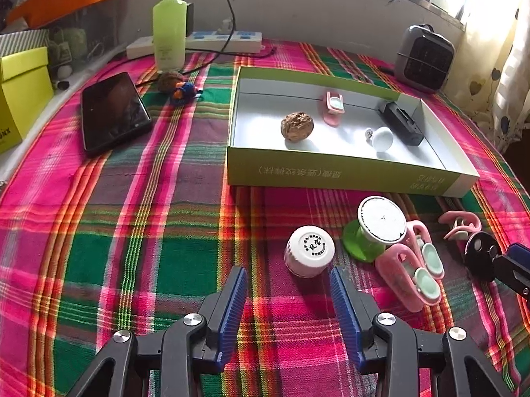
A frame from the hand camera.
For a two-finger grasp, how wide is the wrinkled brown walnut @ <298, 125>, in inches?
about 1.2 inches

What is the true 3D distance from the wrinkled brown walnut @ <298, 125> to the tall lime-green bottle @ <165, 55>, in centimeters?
about 23.6 centimeters

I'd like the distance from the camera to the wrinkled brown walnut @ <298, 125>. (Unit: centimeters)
about 19.8 centimeters

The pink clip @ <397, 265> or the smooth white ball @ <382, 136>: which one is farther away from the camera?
the smooth white ball

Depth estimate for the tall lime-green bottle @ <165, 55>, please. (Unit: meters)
about 0.258 meters

